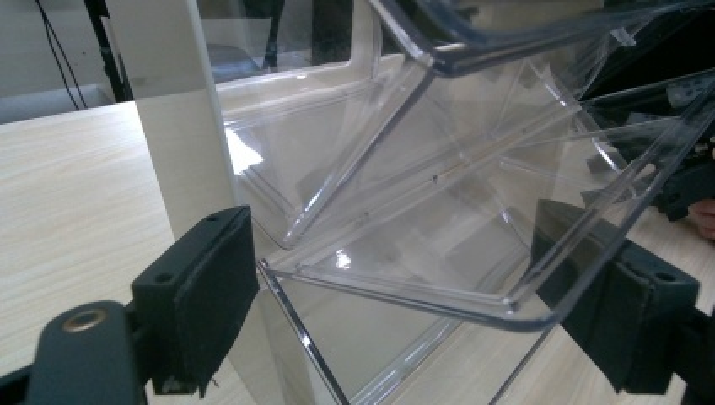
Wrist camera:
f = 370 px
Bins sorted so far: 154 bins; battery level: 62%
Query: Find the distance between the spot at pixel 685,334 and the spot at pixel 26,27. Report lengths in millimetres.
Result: approx 1642 millimetres
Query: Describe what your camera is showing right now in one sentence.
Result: Two dark gripper fingers are on either side of clear plastic open containers, which sit tilted in front of a pale wood-grain tabletop.
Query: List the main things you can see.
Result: Clear plastic containers, gripper fingers, wood-grain tabletop, dark cables
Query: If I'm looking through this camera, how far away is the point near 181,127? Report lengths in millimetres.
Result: About 121 millimetres from the camera.
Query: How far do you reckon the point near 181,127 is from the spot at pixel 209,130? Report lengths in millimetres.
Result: Around 28 millimetres.
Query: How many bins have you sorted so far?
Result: I have sorted 154 bins so far.
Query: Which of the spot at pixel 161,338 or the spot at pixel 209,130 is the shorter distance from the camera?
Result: Looks like the spot at pixel 161,338.
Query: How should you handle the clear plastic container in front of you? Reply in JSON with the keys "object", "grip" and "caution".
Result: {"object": "clear plastic container", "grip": "close gently on a wall or rim", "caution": "avoid squeezing hard, as rigid clear plastic may crack or scratch"}
